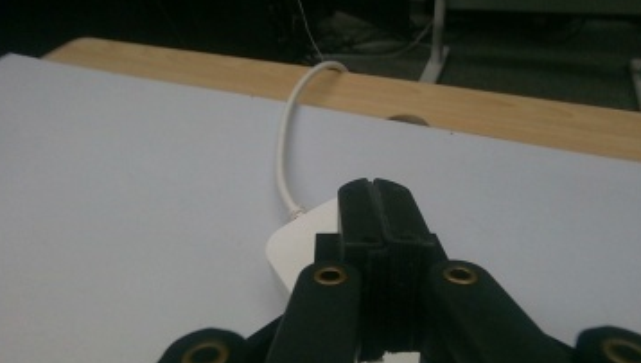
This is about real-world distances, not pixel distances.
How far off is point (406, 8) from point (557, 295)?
181.3 centimetres

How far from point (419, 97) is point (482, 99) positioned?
0.061 meters

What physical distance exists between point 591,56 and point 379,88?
1.642 meters

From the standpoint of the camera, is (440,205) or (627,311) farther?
(440,205)

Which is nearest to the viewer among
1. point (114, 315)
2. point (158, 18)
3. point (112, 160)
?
point (114, 315)

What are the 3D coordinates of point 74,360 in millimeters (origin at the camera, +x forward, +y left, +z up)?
(220, 139, -101)

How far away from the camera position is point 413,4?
75.23 inches

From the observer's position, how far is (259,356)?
0.209 ft

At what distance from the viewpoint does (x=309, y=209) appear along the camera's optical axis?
11.08 inches

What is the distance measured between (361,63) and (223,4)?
0.649 m

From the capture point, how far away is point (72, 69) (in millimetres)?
498

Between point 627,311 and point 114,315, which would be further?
point 114,315

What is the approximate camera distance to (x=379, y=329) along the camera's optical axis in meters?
0.078

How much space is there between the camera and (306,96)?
0.423 m

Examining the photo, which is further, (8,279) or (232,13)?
(232,13)

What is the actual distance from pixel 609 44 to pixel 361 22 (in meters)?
1.116

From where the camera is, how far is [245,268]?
251mm

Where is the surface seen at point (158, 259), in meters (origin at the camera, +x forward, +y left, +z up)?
(0.265, 0.109, -0.053)

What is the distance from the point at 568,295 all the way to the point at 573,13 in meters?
1.567

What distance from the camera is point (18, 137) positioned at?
39.8cm

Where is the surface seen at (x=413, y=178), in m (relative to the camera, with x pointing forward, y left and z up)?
(0.292, -0.070, 0.002)

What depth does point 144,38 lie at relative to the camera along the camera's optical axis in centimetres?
138.5

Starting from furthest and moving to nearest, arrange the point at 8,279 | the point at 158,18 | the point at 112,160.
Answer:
the point at 158,18 > the point at 112,160 > the point at 8,279
